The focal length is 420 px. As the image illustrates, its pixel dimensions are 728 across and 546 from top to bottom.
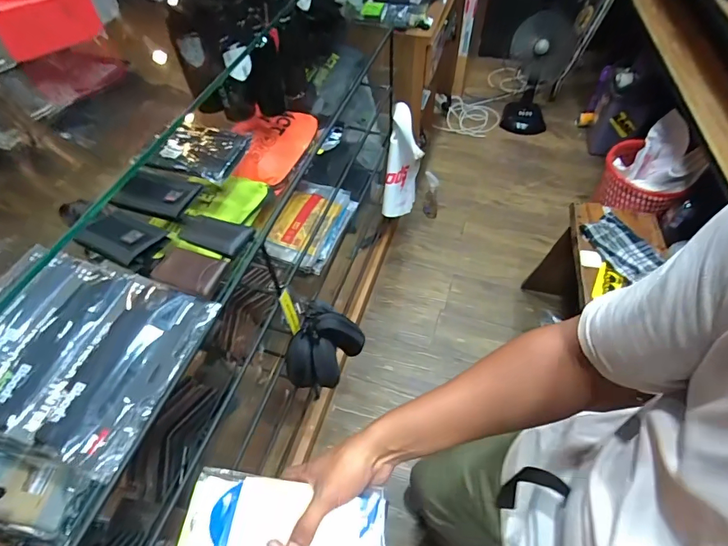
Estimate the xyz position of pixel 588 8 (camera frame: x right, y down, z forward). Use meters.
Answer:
(1.028, -1.210, 1.907)

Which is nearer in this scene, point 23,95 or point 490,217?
point 23,95

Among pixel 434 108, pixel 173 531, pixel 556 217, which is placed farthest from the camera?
pixel 434 108

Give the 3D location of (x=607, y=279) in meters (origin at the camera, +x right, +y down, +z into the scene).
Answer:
(0.660, 0.018, 1.132)

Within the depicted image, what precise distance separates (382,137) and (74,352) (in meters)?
1.217

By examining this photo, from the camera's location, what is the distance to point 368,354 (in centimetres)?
152.5

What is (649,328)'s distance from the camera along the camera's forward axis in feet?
1.081

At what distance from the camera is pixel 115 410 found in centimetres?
53.0

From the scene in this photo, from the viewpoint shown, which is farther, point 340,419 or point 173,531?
point 340,419

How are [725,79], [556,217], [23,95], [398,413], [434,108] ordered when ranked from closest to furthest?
[398,413] → [23,95] → [725,79] → [556,217] → [434,108]

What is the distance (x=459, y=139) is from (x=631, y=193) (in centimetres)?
92.1

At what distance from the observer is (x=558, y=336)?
1.419ft

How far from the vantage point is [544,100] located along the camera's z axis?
2329 millimetres

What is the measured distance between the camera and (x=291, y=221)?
107.8 centimetres

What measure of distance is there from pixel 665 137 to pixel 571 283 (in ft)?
2.247

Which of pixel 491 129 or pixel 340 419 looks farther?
pixel 491 129

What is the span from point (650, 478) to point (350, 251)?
1440 mm

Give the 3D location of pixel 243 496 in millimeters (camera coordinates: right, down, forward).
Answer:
(-129, 239, 446)

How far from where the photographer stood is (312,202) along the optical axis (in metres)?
1.112

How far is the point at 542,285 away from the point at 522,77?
147.7 centimetres

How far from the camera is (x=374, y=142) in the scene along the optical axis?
1.577 m

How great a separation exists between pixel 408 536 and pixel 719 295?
3.912 feet

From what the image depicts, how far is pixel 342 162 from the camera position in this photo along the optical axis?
1662 mm
